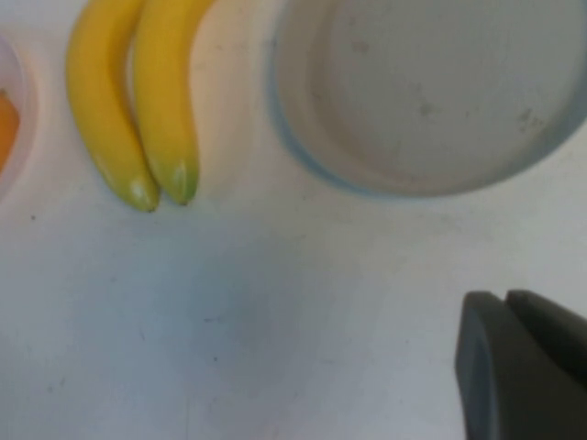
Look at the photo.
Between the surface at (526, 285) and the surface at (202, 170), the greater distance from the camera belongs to the surface at (202, 170).
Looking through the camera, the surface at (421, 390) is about 0.295 m away.
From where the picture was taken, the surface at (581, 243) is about 0.283 m away.
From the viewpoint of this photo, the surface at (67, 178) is 0.386 m away.
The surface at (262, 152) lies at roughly 0.352 m from the camera.
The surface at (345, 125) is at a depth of 0.334 m.
